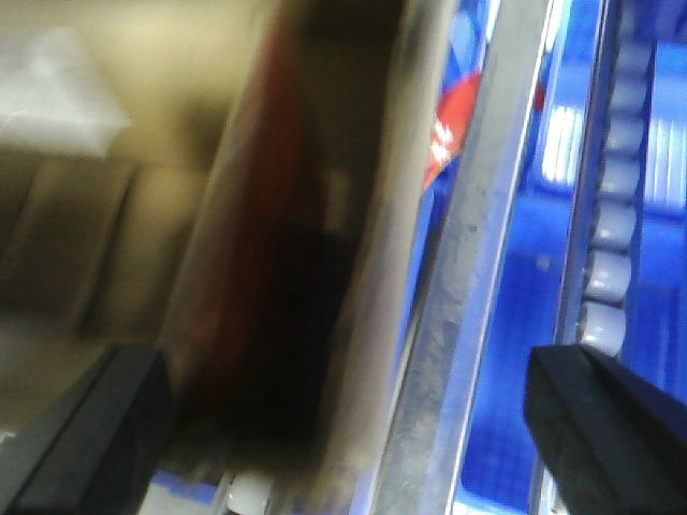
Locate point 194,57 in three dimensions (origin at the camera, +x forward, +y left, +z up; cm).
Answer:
(27.8, 7.7, 9.5)

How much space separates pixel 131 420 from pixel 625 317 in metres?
0.305

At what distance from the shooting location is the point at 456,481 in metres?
0.269

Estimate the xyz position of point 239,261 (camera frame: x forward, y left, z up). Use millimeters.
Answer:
(180, 35, -8)

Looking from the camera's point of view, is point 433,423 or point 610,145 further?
point 610,145

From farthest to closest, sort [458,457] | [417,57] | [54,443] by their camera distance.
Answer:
[458,457], [417,57], [54,443]

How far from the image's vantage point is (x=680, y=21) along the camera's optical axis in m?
0.400

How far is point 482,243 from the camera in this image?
314 millimetres

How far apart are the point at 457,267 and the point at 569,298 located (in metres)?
0.078

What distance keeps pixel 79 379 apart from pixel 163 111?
0.815 ft

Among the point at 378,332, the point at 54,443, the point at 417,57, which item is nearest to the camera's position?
the point at 54,443

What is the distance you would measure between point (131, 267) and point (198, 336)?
0.725 feet

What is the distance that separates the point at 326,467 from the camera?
129 millimetres

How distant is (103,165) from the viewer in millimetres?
374

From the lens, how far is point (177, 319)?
0.476 feet

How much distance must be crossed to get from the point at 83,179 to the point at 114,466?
335 millimetres

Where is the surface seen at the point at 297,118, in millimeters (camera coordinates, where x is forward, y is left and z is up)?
(229, 20, 52)

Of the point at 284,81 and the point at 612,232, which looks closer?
the point at 284,81

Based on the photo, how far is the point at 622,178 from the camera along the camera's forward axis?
0.359 m

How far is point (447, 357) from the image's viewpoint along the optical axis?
288 mm

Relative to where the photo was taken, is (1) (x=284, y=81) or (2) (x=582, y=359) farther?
(1) (x=284, y=81)

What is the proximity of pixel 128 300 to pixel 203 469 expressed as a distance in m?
0.231

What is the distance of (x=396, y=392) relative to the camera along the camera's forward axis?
0.925 feet
